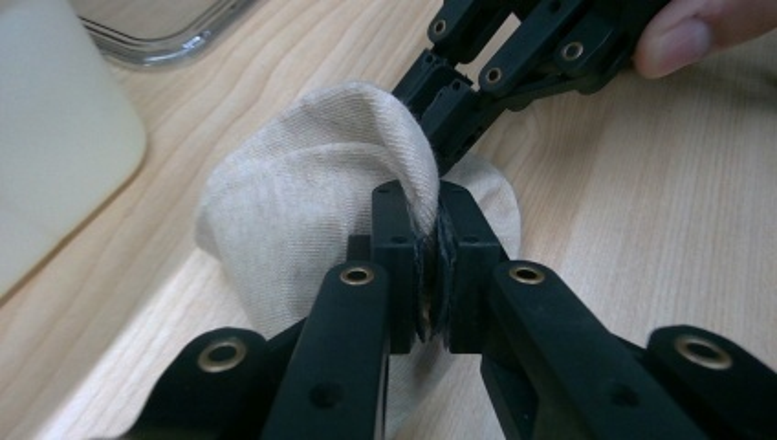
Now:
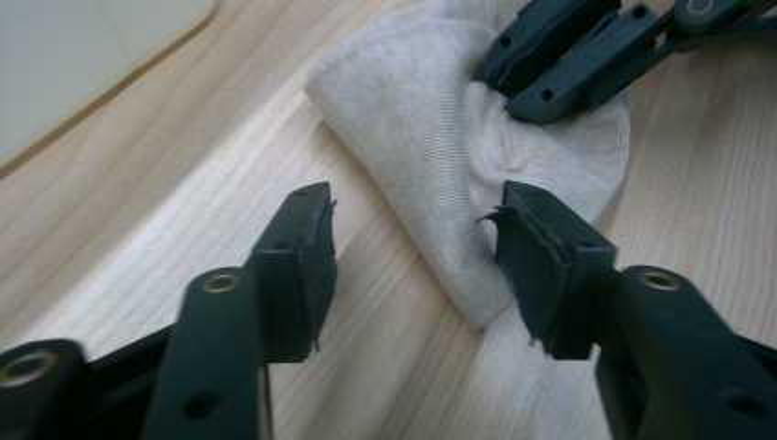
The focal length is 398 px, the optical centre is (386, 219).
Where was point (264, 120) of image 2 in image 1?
[185, 277]
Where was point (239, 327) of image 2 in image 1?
on the gripper
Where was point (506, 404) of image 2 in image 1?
out of view
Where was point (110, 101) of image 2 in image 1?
[41, 273]
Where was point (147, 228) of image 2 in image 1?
[65, 413]
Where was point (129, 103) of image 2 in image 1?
[58, 273]
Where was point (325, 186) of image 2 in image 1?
hidden
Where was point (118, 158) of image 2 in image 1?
[43, 336]
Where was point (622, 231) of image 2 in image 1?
hidden
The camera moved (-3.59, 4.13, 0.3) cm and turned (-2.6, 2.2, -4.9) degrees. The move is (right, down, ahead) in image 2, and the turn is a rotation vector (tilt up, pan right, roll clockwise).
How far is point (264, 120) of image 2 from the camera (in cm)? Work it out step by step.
Match in image 1: (185, 277)
Lens distortion: small
Without the rotation = (185, 277) rotated by (2.6, -2.2, 4.9) degrees = (163, 241)
Parallax in y = 241 - 120 = 121 px
Pixels from centre = 241 - 219 = 22 px
Depth = (focal length * move down - pixels from centre * move ahead) / parallax = (398 * 4.13 - 22 * 0.3) / 121 = (1643.74 - 6.6) / 121 = 1637.14 / 121 = 13.5 cm
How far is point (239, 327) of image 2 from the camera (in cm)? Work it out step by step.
Match in image 1: it moves with the camera, so can't triangulate
Depth by eye ≈ 5.8 cm
